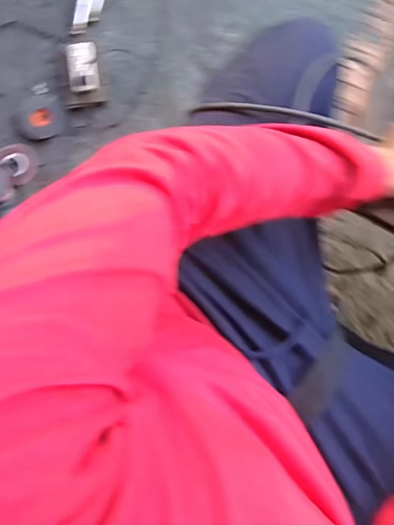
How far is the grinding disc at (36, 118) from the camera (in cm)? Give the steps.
Endpoints: (14, 118), (63, 118)
Actual size ≈ 11.2 cm
Apparent size = 63 - 14 = 49 px
Focal length ≈ 410 px
Depth = focal length × actual size / apparent size = 410 × 11.2 / 49 = 93.7 cm
